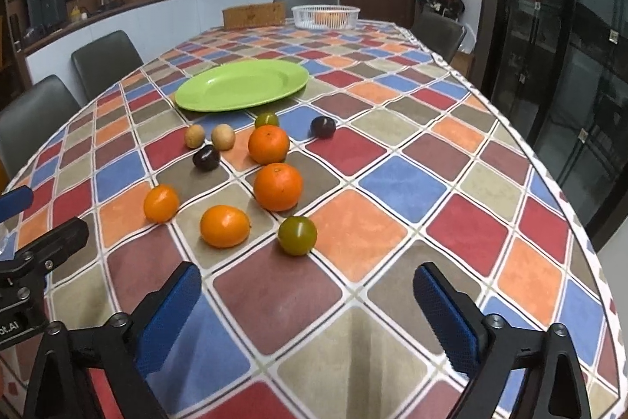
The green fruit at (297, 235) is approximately 2.7 centimetres in width.
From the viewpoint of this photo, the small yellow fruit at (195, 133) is 28.4 centimetres away.
